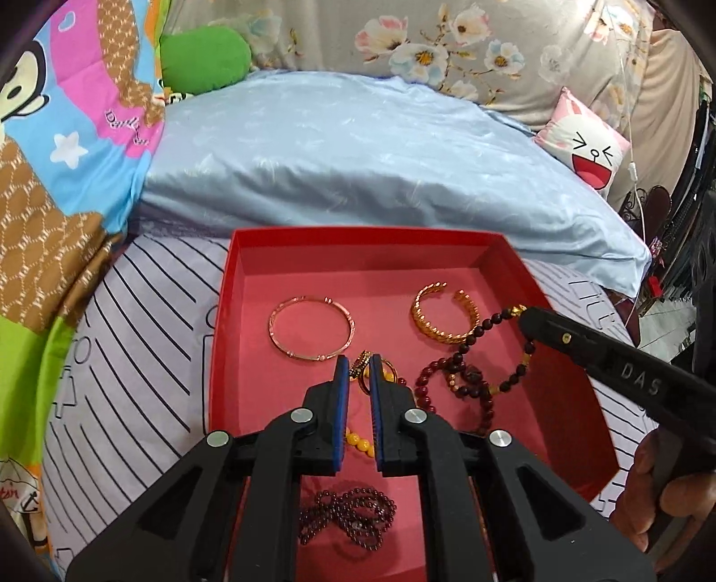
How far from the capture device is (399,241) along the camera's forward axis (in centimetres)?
22.3

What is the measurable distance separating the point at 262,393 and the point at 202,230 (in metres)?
0.255

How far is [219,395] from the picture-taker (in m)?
0.120

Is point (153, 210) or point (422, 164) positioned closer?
point (153, 210)

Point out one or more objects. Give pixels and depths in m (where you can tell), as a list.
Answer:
- cartoon quilt (67, 156)
- thin rose-gold bangle (312, 327)
- gold ring (362, 364)
- dark bead string (349, 511)
- red box (233, 286): 0.173 m
- light blue pillow (358, 165): 0.307 m

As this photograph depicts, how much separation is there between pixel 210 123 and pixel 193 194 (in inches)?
7.92

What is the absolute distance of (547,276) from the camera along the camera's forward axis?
0.944ft

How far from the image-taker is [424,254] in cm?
23.8

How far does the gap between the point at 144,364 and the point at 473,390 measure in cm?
24.3

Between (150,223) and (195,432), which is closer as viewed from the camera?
(195,432)

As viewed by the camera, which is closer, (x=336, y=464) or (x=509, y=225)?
(x=336, y=464)

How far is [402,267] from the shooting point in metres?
0.245

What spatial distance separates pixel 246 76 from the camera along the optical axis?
2.188 ft

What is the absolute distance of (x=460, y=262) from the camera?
0.256 meters

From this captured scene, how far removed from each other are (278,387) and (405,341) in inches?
3.85

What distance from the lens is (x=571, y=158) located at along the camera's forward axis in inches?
27.71

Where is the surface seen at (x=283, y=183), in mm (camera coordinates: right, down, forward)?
(-86, -122, 290)

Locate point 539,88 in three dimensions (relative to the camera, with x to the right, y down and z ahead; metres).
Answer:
(0.740, -0.825, 0.707)
